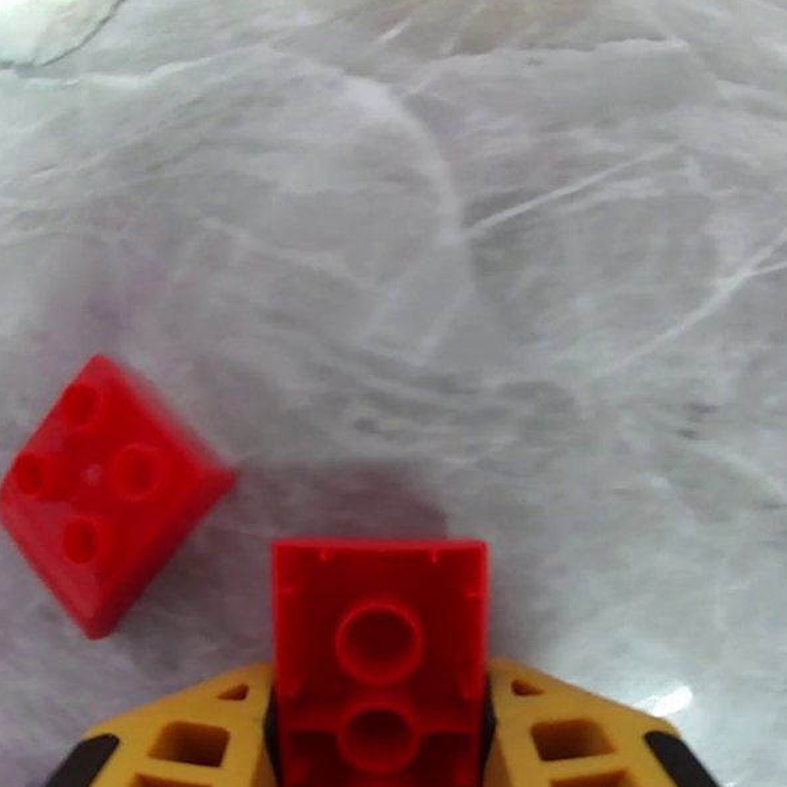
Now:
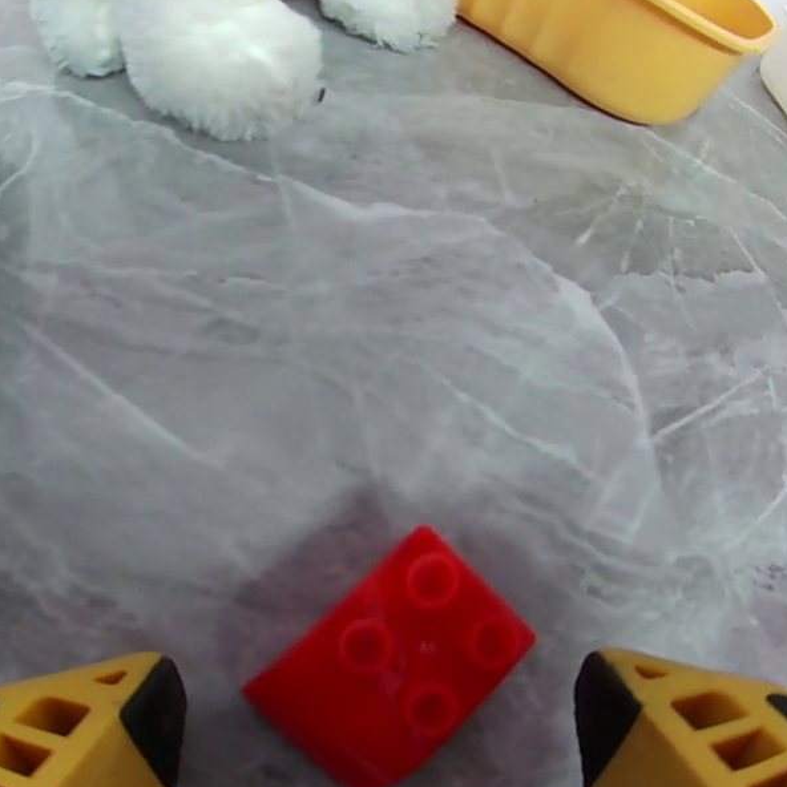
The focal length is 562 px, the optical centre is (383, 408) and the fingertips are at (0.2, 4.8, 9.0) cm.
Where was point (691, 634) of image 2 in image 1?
[537, 493]
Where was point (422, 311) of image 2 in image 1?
[182, 150]
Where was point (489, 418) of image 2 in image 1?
[238, 238]
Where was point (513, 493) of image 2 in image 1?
[258, 315]
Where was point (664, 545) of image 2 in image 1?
[481, 367]
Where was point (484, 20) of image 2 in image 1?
out of view
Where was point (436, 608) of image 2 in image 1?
[79, 433]
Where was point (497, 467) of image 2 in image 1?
[242, 288]
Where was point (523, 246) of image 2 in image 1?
[308, 59]
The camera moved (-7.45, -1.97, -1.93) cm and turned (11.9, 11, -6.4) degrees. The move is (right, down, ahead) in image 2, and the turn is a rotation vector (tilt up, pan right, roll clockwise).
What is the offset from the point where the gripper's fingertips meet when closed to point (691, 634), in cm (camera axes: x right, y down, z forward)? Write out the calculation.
Same point in image 1: (537, 493)
Lens distortion: too large to triangulate
Estimated depth ≈ 12.0 cm
Right of the camera ≈ 8.1 cm
Down from the camera ≈ 5.9 cm
Offset = (right, down, depth) - fingertips = (8.1, 5.9, 12.0) - (0.2, 4.8, 9.0) = (7.9, 1.1, 3.0) cm
Between the fingers? no
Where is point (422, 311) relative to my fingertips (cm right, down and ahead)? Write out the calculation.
Same point in image 1: (182, 150)
Lens distortion: small
Without the rotation = (182, 150) rotated by (-11.9, -11, 6.4) degrees = (96, 239)
Parallax in x = 96 - 422 = -326 px
Pixels from centre = 96 - 383 = -287 px
Depth = (focal length · move right - pixels from centre · move ahead) / parallax = (562 · (-7.45) - (-287) · (-1.93)) / (-326) = (-4186.9 - 553.91) / (-326) = -4740.81 / (-326) = 14.5 cm
Right of the camera = (x - centre x) · depth / focal length = (422 - 383) · 14.5 / 562 = 1.0 cm
Down from the camera = (y - centre y) · depth / focal length = (311 - 408) · 14.5 / 562 = -2.5 cm
Offset = (right, down, depth) - fingertips = (1.0, -2.5, 14.5) - (0.2, 4.8, 9.0) = (0.8, -7.3, 5.5) cm
Between the fingers? no
